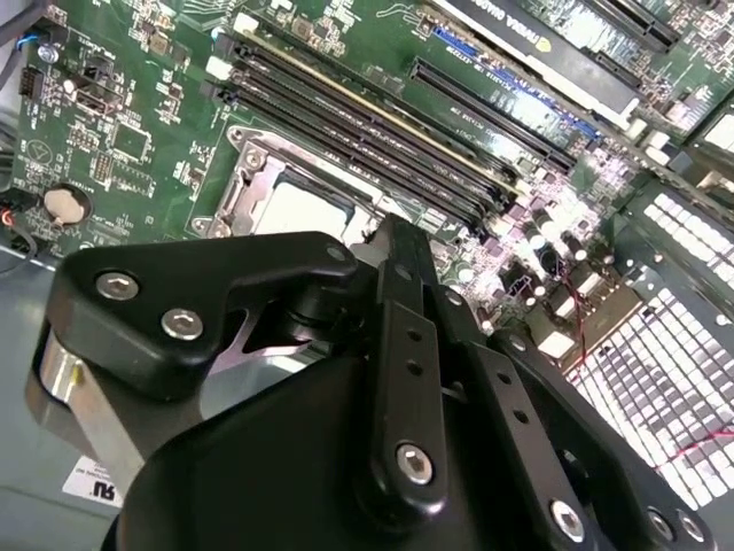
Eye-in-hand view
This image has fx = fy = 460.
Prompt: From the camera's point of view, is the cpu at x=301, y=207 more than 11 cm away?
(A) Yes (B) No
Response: (A)

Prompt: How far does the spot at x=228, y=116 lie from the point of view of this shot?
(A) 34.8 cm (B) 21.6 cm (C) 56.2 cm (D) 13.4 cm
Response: (B)

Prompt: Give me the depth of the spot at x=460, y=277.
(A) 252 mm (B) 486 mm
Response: (A)

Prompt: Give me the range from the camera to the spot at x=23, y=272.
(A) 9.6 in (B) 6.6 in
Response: (A)

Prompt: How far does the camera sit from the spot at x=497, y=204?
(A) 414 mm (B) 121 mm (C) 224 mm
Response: (C)

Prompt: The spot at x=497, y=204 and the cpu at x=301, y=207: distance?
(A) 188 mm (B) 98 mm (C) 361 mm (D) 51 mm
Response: (B)

